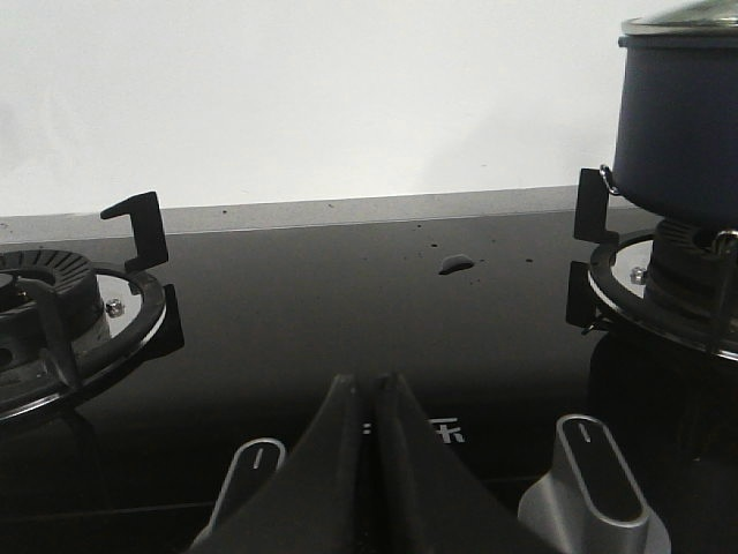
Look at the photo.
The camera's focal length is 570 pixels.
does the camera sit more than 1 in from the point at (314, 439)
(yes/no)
yes
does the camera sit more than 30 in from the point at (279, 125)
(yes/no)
no
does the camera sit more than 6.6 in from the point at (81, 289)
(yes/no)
yes
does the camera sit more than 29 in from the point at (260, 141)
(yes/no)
no
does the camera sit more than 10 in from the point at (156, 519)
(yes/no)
no
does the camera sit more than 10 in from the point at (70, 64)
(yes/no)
yes
